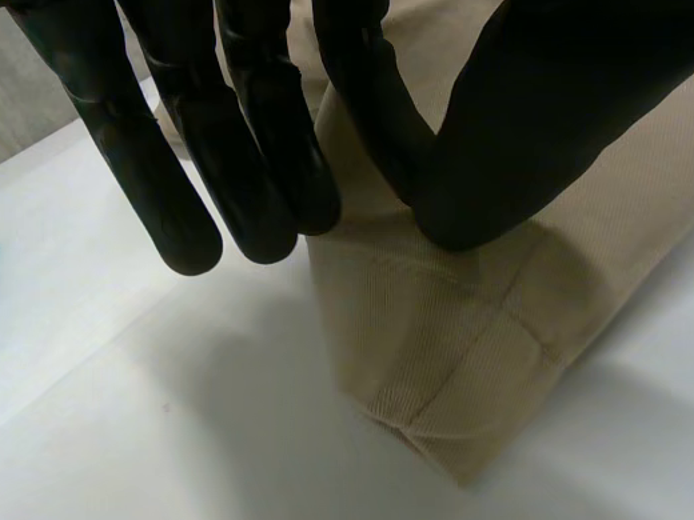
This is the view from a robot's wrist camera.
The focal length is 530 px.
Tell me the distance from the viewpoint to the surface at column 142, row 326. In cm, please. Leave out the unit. 20.7
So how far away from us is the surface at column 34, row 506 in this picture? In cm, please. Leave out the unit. 15.1
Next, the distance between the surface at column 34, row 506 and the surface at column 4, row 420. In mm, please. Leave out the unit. 49
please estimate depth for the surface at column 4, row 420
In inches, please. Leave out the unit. 7.3
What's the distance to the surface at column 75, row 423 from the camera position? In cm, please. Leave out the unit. 17.3
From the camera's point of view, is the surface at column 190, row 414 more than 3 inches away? Yep.
